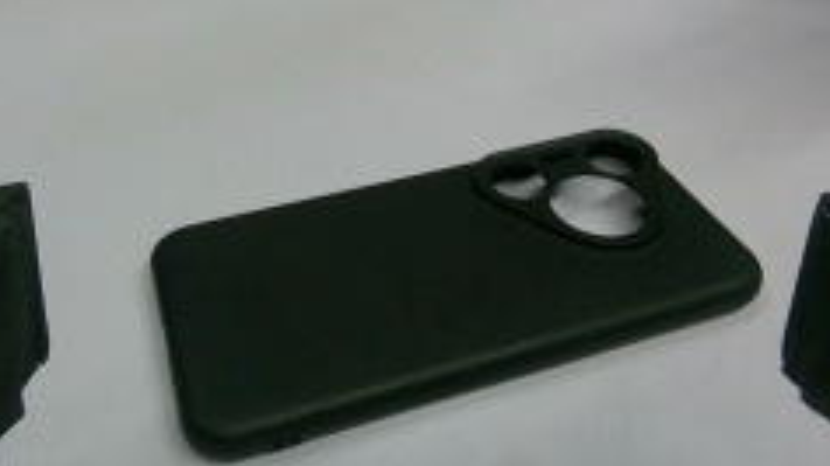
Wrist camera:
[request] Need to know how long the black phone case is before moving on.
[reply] 159 millimetres end to end.
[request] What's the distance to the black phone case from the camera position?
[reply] It's about 201 millimetres away.
